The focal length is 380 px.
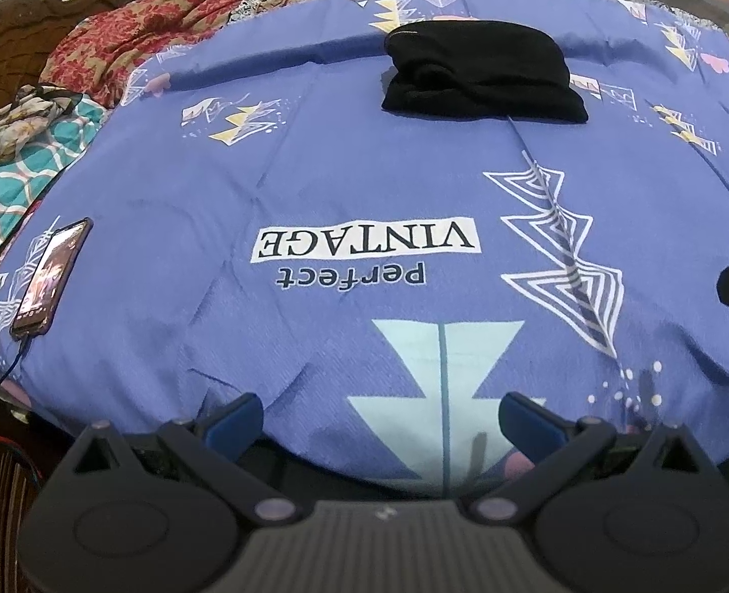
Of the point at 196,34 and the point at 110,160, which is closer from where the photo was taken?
the point at 110,160

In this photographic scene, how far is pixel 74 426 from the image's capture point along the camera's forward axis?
214 mm

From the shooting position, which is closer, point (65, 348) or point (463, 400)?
point (463, 400)

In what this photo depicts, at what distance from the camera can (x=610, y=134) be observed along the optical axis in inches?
12.73

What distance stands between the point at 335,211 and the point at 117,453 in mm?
245

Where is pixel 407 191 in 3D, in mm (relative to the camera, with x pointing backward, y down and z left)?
(-294, -85, -34)

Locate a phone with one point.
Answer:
[51,277]

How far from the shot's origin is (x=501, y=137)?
335mm

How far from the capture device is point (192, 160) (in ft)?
1.230

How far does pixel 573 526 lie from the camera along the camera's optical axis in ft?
0.157

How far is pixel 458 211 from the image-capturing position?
0.272 meters

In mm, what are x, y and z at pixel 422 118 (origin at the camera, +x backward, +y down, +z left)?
(-375, -195, -61)

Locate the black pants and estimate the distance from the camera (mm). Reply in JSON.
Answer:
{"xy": [482, 80], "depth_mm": 351}

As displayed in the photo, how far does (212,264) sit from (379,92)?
319 millimetres

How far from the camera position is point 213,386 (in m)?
0.194

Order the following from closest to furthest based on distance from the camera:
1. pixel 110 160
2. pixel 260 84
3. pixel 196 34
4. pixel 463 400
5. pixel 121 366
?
pixel 463 400 < pixel 121 366 < pixel 110 160 < pixel 260 84 < pixel 196 34

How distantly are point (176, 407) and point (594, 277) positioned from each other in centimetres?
26.4

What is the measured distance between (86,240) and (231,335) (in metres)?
0.277

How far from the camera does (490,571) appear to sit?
42 millimetres

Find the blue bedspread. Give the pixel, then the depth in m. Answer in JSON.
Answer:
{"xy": [325, 174], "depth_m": 0.322}
